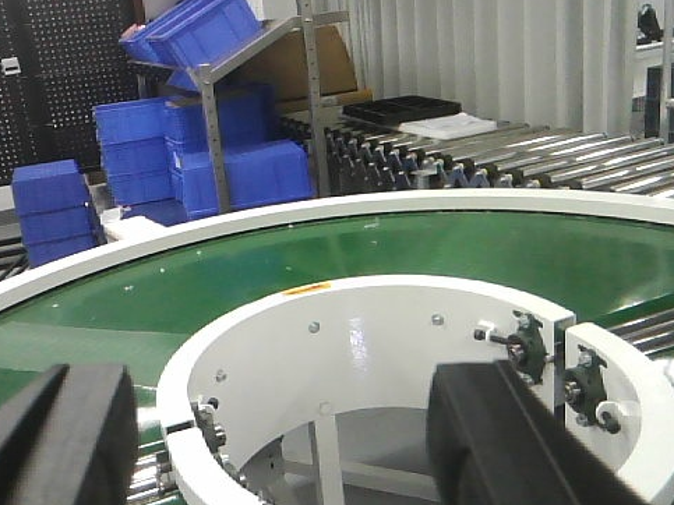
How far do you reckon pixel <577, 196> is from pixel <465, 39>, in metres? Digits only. 1.80
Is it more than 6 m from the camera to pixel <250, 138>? Nope.
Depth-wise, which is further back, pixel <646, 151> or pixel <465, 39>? pixel <465, 39>
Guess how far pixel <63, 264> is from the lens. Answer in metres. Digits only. 1.40
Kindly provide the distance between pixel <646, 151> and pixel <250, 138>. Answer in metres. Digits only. 1.71
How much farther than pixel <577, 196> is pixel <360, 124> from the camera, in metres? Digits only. 1.61
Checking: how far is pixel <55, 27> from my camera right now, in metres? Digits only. 3.88
